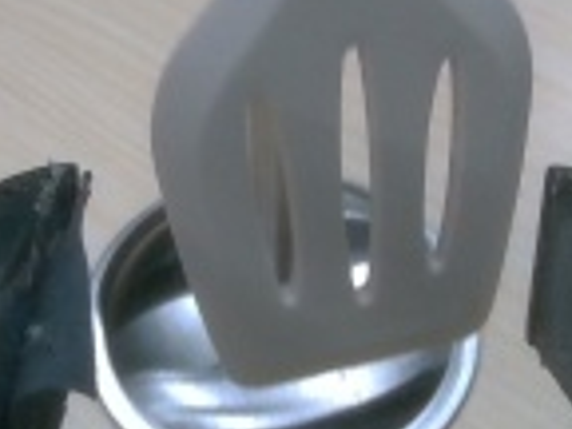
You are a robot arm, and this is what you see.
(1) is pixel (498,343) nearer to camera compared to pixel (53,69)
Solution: Yep
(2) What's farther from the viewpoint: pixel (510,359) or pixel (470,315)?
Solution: pixel (510,359)
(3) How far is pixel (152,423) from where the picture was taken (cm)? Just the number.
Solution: 29.4
